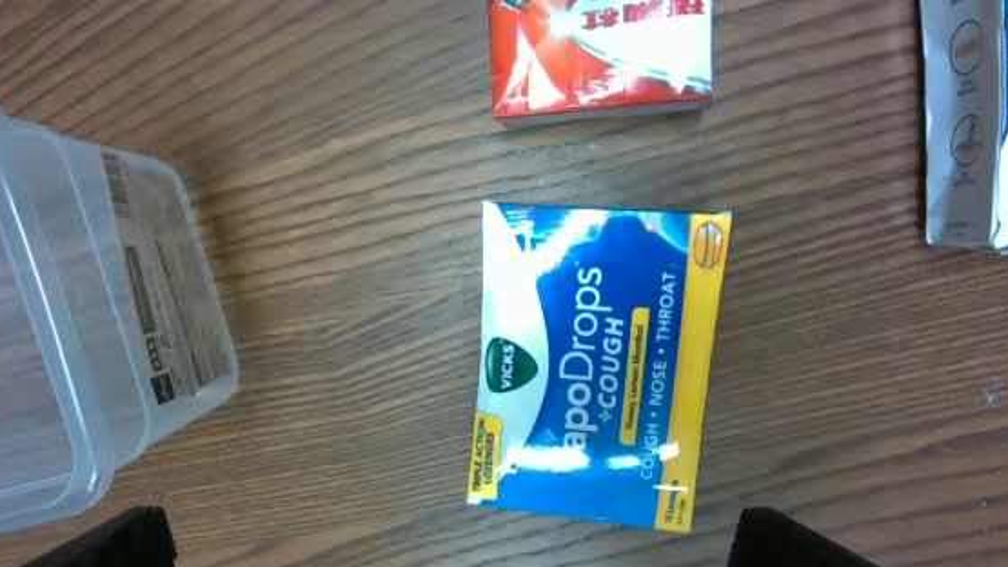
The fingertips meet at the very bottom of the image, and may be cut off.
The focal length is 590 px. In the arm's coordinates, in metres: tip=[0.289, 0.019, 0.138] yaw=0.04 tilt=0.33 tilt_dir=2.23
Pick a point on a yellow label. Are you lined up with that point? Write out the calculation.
Yellow label: at (487, 427)
Going straight down, the gripper lands at: (509, 372)
Offset right in the image ≈ -0.008 m
Offset up in the image ≈ -0.022 m
Image right, in the arm's axes = (cos(yaw), sin(yaw)) = (cos(0.04), sin(0.04)) = (0.999, 0.040)
Image up, in the arm's axes = (-sin(yaw), cos(yaw)) = (-0.040, 0.999)
Move = offset right × image right + offset up × image up = -0.008 × (0.999, 0.040) + (-0.022) × (-0.040, 0.999) = (-0.007, -0.022) m
New position = tip + move = (0.289, 0.019) + (-0.007, -0.022) = (0.282, -0.003) m
Distance to move = √((-0.007)² + (-0.022)²) = 0.023 m
Lined up (within 0.02 m)? 0.023 ≥ 0.02, so no
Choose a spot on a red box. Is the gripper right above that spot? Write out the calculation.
Red box: at (596, 57)
Going straight down, the gripper lands at: (509, 372)
Offset right in the image ≈ 0.025 m
Offset up in the image ≈ 0.105 m
Image right, in the arm's axes = (cos(yaw), sin(yaw)) = (cos(0.04), sin(0.04)) = (0.999, 0.040)
Image up, in the arm's axes = (-sin(yaw), cos(yaw)) = (-0.040, 0.999)
Move = offset right × image right + offset up × image up = 0.025 × (0.999, 0.040) + 0.105 × (-0.040, 0.999) = (0.021, 0.106) m
New position = tip + move = (0.289, 0.019) + (0.021, 0.106) = (0.310, 0.125) m
Distance to move = √(0.021² + 0.106²) = 0.108 m
Lined up (within 0.02 m)? 0.108 ≥ 0.02, so no
